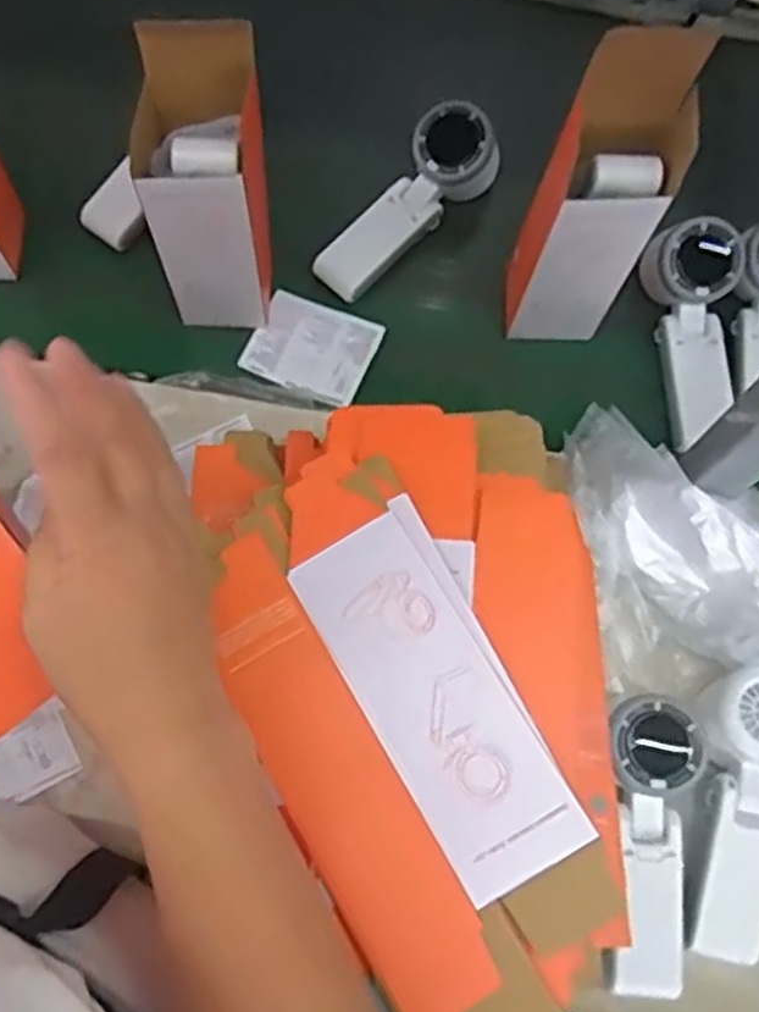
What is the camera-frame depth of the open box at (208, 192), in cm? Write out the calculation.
Edge pixels: (189, 19), (206, 326)
Real span parallel to the image plane ≈ 19.7 cm
Span in the image = √((206 - 189)² + (326 - 19)²) = 307 px
Focal length ≈ 920 px
Depth = focal length · real span / span in the image = 920 · 19.7 / 307 = 59.0 cm
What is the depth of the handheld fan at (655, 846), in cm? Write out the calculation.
Edge pixels: (657, 695), (653, 999)
Real span parallel to the image plane ≈ 17.7 cm
Span in the image = √((657 - 653)² + (999 - 695)²) = 304 px
Depth = focal length · real span / span in the image = 920 · 17.7 / 304 = 53.6 cm
